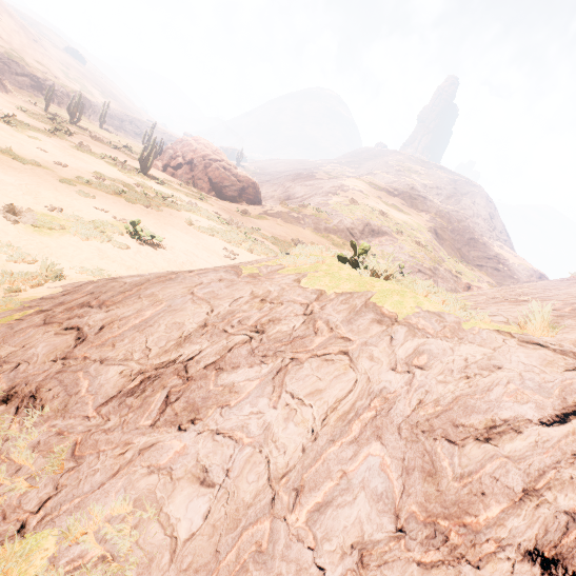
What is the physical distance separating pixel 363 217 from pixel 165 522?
37.6 meters

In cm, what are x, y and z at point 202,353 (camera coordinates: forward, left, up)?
(334, 81, -62)

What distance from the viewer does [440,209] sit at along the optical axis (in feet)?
197

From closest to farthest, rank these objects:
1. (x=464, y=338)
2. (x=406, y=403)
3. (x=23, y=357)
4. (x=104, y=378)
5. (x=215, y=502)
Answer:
(x=215, y=502) < (x=406, y=403) < (x=464, y=338) < (x=104, y=378) < (x=23, y=357)

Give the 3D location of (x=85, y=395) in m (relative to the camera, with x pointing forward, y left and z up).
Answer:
(3.22, 1.83, -0.97)

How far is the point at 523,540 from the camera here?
2104 millimetres

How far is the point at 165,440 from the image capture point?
282 centimetres

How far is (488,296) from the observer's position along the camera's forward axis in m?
7.34

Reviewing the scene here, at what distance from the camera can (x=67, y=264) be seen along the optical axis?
7.36 m

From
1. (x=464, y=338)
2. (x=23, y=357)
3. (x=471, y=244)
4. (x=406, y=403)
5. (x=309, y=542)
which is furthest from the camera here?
(x=471, y=244)

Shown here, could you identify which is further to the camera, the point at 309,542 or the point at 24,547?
the point at 24,547

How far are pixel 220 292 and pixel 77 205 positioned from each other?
10.2 meters

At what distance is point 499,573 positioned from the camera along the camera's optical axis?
2051mm

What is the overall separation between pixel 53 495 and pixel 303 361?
2.17 meters

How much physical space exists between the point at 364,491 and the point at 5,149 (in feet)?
60.7

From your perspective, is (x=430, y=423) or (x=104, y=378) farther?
(x=104, y=378)

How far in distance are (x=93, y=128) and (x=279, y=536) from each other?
2351 inches

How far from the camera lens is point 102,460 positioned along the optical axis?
9.28 ft

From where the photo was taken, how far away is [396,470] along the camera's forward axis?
2470 mm

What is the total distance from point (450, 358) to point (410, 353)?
0.34m

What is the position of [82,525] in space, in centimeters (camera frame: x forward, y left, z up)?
(255, 144, -167)

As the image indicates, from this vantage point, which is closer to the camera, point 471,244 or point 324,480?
point 324,480

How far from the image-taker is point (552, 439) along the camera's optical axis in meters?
2.37
